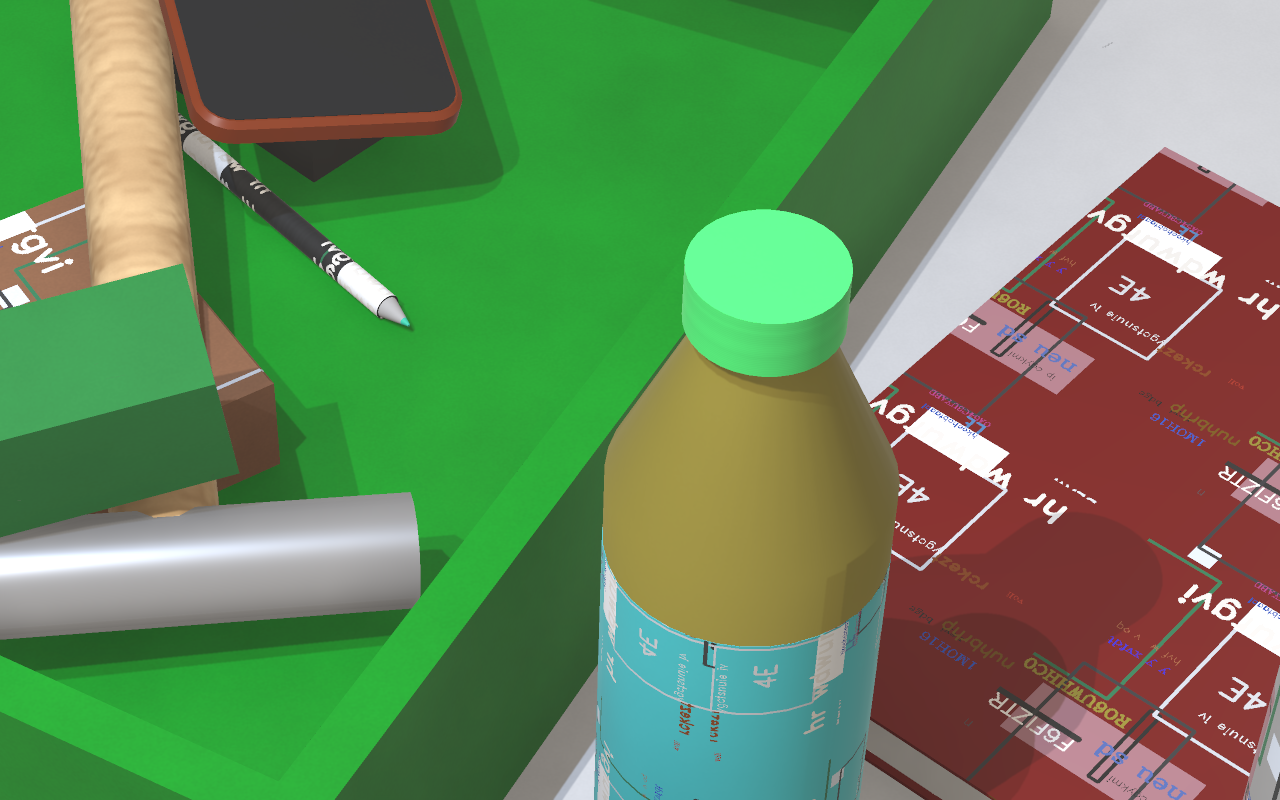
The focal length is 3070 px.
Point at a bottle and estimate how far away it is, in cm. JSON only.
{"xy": [746, 536], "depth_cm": 56.1}
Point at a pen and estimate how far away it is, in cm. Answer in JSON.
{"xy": [290, 224], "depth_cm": 79.9}
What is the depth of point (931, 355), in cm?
76.3
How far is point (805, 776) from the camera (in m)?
0.610
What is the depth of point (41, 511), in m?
0.666
